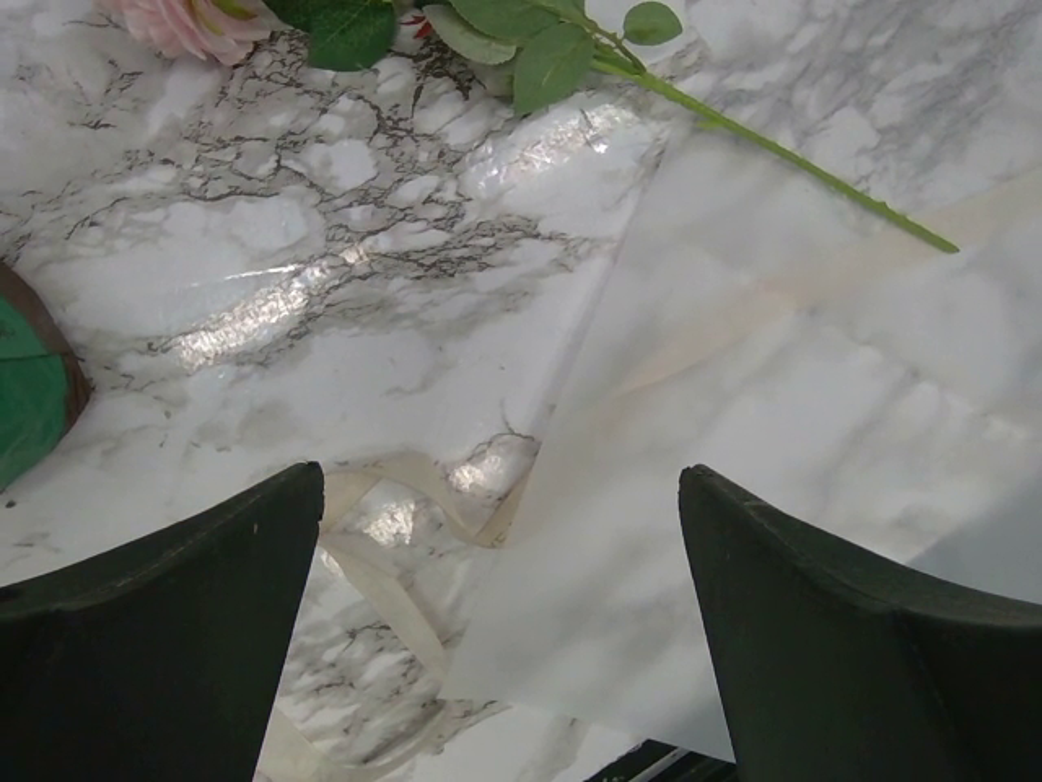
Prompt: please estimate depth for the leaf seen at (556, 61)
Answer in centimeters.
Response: 26.8

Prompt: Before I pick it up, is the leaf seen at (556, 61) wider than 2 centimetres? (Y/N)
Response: Y.

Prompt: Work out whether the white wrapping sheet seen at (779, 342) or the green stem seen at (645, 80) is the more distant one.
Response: white wrapping sheet

